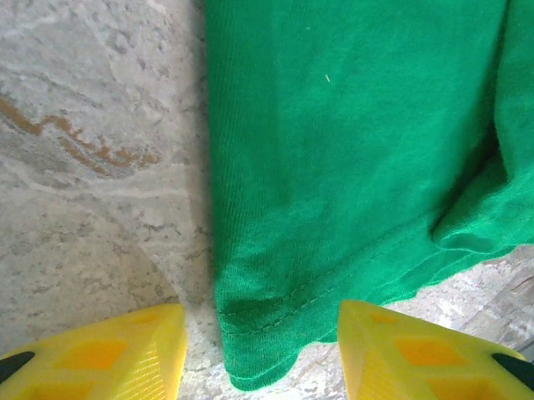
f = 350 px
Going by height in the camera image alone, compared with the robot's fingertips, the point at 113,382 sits lower.
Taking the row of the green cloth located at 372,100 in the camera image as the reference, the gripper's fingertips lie below it.
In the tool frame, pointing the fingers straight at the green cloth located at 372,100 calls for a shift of 29mm right and 54mm up.
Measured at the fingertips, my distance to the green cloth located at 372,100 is 65mm.
